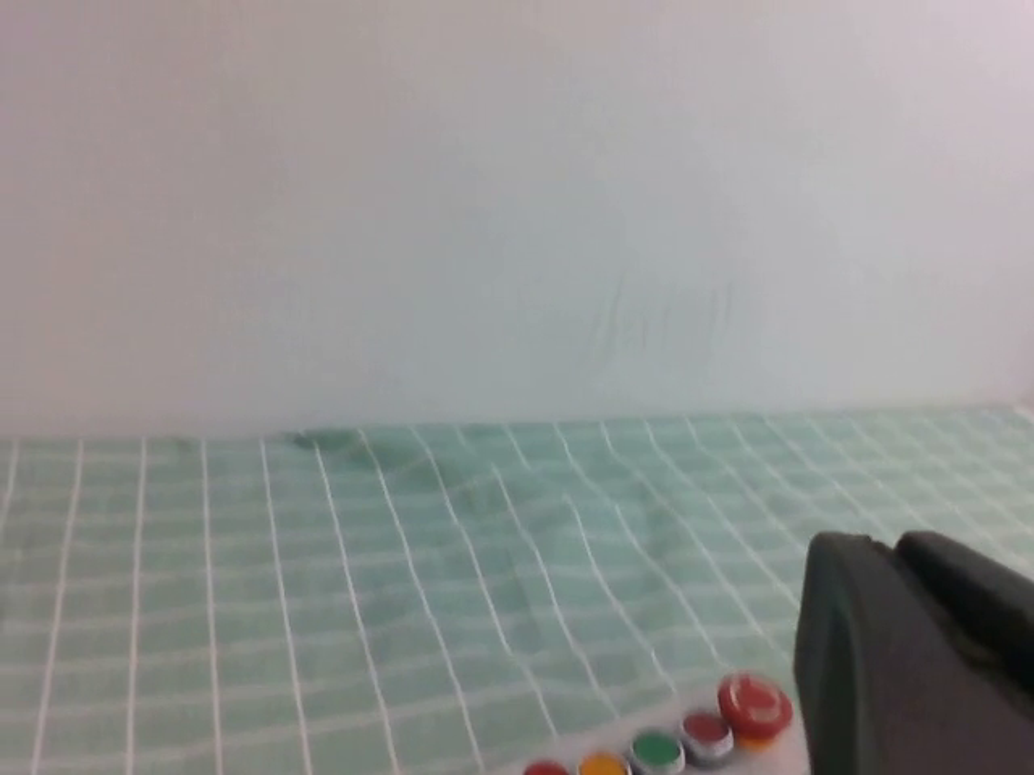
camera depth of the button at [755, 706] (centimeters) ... 50.8
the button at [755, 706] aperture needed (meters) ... 0.038
